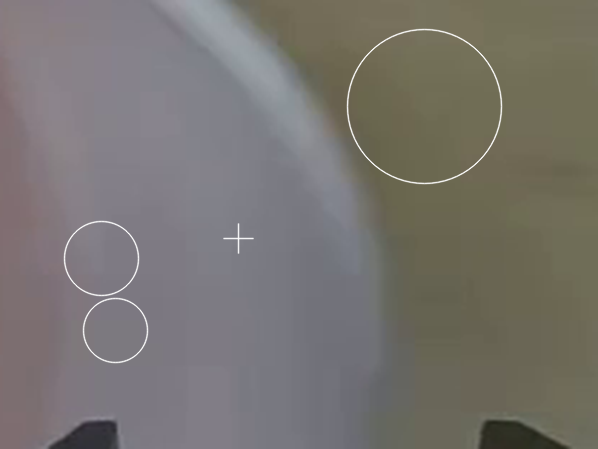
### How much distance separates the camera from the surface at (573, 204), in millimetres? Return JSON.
{"answer_mm": 138}

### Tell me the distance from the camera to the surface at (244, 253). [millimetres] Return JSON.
{"answer_mm": 141}

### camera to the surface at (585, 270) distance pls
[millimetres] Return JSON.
{"answer_mm": 140}

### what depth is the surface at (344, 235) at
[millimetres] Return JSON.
{"answer_mm": 138}

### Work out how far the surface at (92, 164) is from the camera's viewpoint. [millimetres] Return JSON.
{"answer_mm": 139}

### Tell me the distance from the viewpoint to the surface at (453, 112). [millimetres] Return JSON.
{"answer_mm": 136}

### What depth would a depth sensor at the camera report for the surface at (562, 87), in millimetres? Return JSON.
{"answer_mm": 135}

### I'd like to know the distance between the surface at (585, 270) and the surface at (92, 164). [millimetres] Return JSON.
{"answer_mm": 75}

